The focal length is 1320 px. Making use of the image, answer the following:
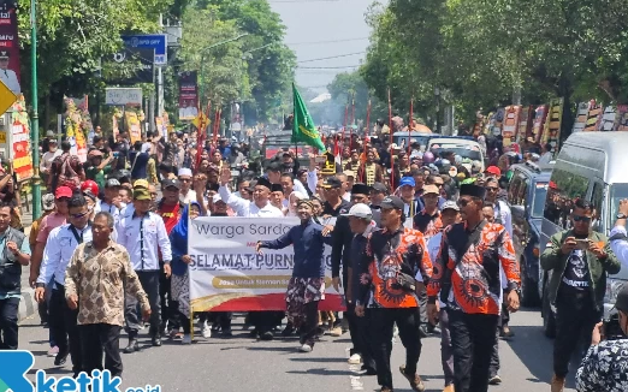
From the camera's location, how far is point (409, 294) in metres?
10.5

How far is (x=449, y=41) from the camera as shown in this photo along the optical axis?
54826mm

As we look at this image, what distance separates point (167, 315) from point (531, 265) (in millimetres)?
5149

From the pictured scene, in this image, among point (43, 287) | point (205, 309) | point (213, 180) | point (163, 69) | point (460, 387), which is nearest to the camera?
point (460, 387)

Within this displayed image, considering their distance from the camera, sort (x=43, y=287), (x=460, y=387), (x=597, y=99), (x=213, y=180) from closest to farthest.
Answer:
1. (x=460, y=387)
2. (x=43, y=287)
3. (x=213, y=180)
4. (x=597, y=99)

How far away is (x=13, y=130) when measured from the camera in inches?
1159

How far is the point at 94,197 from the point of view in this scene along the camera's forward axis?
1355 centimetres

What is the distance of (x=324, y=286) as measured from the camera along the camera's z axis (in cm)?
1422

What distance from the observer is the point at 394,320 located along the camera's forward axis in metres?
10.6

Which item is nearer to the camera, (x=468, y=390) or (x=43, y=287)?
(x=468, y=390)

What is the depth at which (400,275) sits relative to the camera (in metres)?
10.4

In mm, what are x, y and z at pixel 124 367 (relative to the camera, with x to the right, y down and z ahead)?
(-1763, 1595, 12271)

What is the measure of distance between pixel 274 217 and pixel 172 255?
1.24 metres

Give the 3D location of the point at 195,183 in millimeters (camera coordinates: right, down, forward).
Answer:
(-1476, -157, 16439)

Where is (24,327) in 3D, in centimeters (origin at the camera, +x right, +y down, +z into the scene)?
(-335, 152, 1526)

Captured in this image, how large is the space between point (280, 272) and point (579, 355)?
362 cm

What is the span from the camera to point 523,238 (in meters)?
17.9

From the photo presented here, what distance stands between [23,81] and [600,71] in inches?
599

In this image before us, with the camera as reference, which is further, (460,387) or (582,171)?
(582,171)

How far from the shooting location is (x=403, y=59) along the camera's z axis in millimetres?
70239

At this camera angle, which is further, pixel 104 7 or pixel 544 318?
pixel 104 7

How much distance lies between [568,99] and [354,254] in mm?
31041

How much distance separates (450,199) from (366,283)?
8475mm
